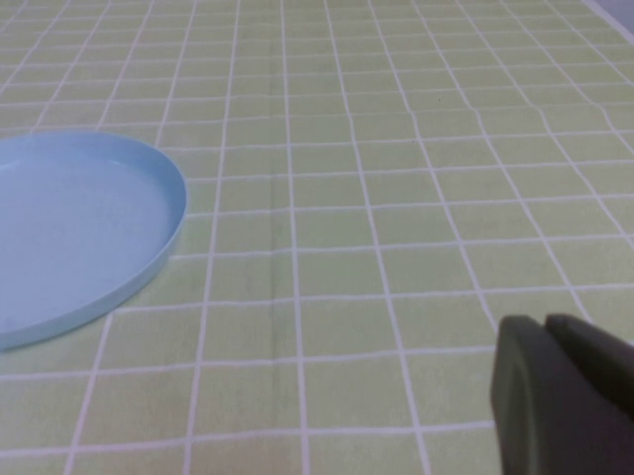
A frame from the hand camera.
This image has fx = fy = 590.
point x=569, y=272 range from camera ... 328 mm.
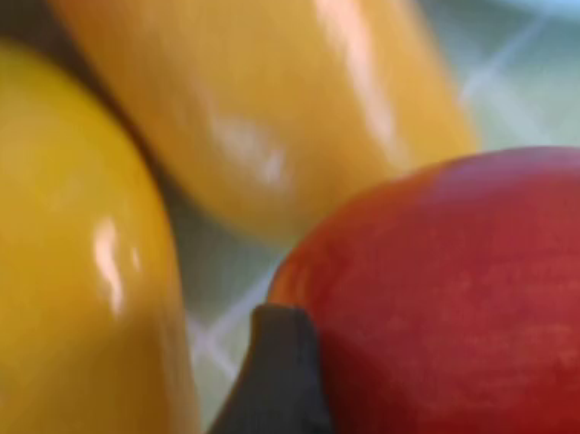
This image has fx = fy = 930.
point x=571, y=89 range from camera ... 248 mm.
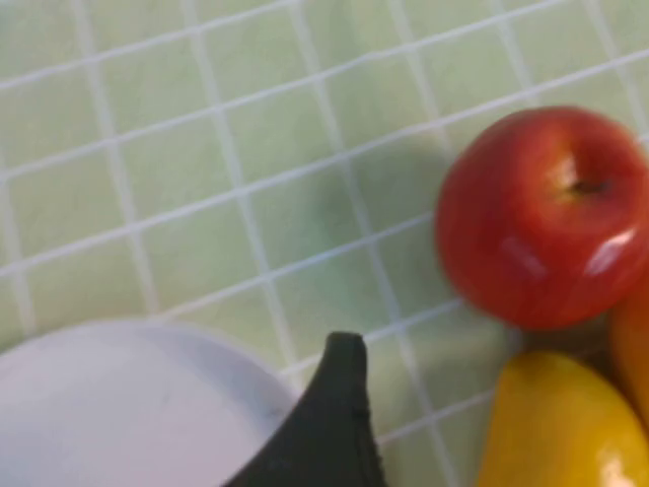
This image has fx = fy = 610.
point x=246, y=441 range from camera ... 250 mm.
